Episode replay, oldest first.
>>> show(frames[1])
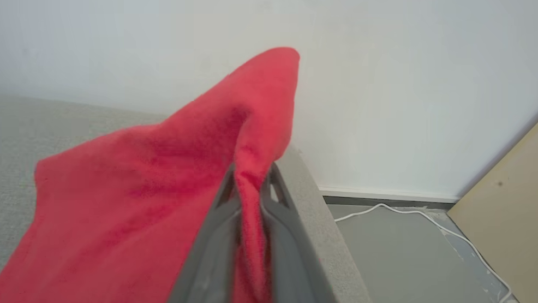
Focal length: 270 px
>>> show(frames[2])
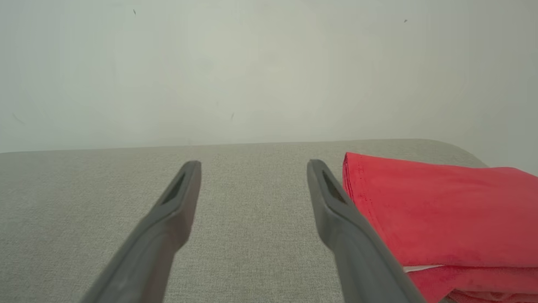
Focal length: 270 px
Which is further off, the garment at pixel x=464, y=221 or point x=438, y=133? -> Point x=438, y=133
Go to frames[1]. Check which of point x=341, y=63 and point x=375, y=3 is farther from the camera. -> Point x=341, y=63
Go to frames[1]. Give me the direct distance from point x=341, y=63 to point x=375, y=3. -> 0.115 m
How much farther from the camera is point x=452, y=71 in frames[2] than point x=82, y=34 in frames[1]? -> 0.122 m
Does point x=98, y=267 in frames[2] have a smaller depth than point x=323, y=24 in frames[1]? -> Yep
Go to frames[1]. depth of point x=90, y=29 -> 0.407 m
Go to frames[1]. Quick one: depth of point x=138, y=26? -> 0.415 m
